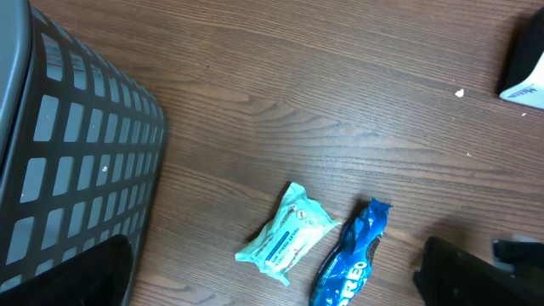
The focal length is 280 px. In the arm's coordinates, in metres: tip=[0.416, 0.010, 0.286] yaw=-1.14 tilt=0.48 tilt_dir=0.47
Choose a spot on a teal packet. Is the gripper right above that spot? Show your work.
Teal packet: pixel (301, 223)
Going straight down, the gripper lands at: (277, 182)
Error right in the image ≈ 0.032 m
Error up in the image ≈ -0.051 m
Image right, in the arm's axes = (cos(yaw), sin(yaw)) = (cos(-1.14), sin(-1.14)) = (0.418, -0.909)
Image up, in the arm's axes = (-sin(yaw), cos(yaw)) = (0.909, 0.418)
Move = error right · image right + error up · image up = 0.032 · (0.418, -0.909) + (-0.051) · (0.909, 0.418) = (-0.033, -0.050) m
Goal = tip + move = (0.416, 0.010) + (-0.033, -0.050) = (0.383, -0.040) m
Length of the move = √((-0.033)² + (-0.050)²) = 0.060 m
Lined up (within 0.02 m)? 0.060 ≥ 0.02, so no
